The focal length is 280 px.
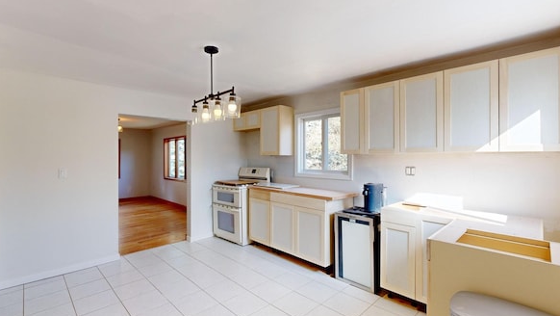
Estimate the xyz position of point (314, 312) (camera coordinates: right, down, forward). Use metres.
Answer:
(0.30, 1.36, 2.45)

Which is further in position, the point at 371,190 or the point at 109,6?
the point at 371,190

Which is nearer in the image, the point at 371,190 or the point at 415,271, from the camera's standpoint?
the point at 415,271

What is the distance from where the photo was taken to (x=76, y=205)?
3234 millimetres

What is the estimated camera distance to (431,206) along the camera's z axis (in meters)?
2.79

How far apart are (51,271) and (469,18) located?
4635 mm

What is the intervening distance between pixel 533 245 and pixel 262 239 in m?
2.96

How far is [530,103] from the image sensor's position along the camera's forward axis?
2.16m

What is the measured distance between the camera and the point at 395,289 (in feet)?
8.67

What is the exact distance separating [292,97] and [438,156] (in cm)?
222

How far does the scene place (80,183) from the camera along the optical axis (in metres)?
3.26

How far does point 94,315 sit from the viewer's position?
7.65 ft

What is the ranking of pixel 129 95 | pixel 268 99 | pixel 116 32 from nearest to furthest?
pixel 116 32, pixel 129 95, pixel 268 99

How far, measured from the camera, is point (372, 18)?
1.88m

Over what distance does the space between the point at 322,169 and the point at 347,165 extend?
0.46m

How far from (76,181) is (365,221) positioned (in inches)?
133

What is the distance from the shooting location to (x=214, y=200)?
4.60m

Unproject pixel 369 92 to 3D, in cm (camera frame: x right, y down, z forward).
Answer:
(98, -72, 305)

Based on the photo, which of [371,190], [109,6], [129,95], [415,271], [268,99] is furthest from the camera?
[268,99]

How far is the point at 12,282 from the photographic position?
2.82 metres

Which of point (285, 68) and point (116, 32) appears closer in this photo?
point (116, 32)

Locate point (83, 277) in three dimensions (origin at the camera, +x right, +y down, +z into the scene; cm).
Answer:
(-223, 136, 304)

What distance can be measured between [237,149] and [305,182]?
153 cm
